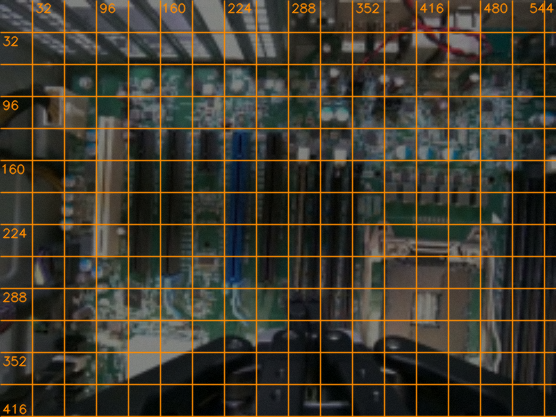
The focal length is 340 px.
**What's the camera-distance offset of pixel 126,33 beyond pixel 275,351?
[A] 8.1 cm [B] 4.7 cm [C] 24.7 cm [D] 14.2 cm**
A

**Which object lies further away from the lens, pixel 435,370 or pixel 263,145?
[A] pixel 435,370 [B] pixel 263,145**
B

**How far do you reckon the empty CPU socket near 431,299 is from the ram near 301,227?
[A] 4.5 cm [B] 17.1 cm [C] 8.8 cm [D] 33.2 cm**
C

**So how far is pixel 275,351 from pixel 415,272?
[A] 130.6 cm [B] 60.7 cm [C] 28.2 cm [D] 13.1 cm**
D

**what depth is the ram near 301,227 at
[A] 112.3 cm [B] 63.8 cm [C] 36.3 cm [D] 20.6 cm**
D

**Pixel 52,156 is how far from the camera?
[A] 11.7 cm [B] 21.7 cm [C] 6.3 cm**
B

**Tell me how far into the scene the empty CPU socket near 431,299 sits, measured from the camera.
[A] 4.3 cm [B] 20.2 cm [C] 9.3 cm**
B

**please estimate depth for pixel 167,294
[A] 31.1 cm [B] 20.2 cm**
B

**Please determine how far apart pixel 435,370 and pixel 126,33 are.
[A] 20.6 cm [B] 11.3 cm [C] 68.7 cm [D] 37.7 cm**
A

